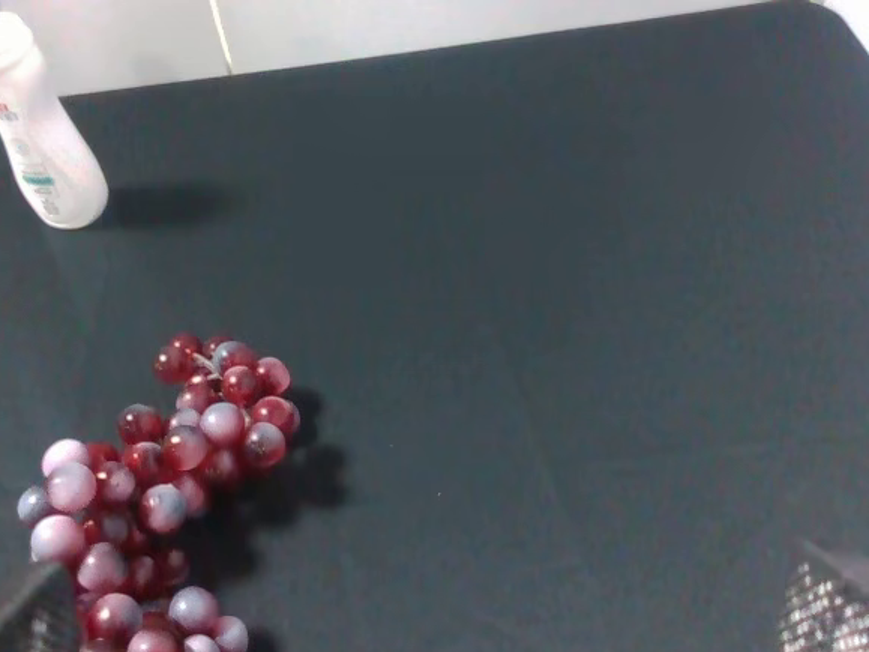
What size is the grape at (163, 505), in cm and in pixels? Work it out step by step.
True span ≈ 2.0 cm
Edges: (163, 484), (163, 534)
Span in pixels = 534 − 484 = 50 px
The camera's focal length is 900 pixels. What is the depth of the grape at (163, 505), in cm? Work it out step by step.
Distance = focal length × true span ÷ span in pixels = 900 × 2.0 ÷ 50 = 36.0 cm
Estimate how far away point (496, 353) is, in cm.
48.7
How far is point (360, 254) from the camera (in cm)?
54.8
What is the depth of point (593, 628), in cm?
38.3
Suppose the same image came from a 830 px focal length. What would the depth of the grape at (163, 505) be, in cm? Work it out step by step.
Distance = focal length × true span ÷ span in pixels = 830 × 2.0 ÷ 50 = 33.2 cm
